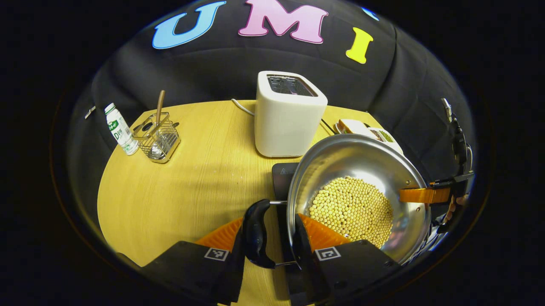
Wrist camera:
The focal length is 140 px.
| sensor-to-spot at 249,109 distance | 46 cm |
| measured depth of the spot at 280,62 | 46 cm |
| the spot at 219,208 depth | 22 cm |
